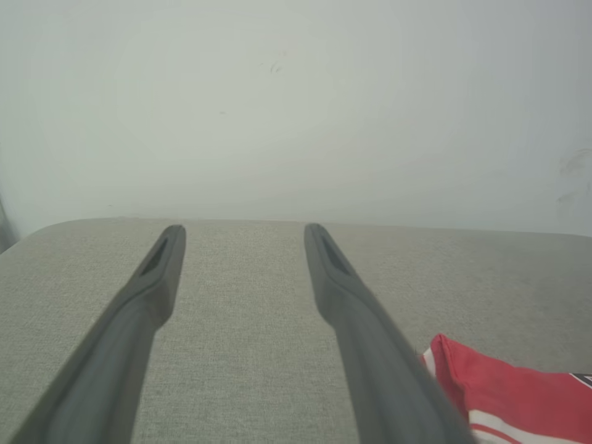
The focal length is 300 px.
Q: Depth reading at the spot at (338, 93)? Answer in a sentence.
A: Looking through the camera, the spot at (338, 93) is about 24.9 in away.
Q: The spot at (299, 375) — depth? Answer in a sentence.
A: Measured from the camera, the spot at (299, 375) is 10.0 in away.
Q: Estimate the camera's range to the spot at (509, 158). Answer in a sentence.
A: Seen from the camera, the spot at (509, 158) lies at a depth of 29.2 in.
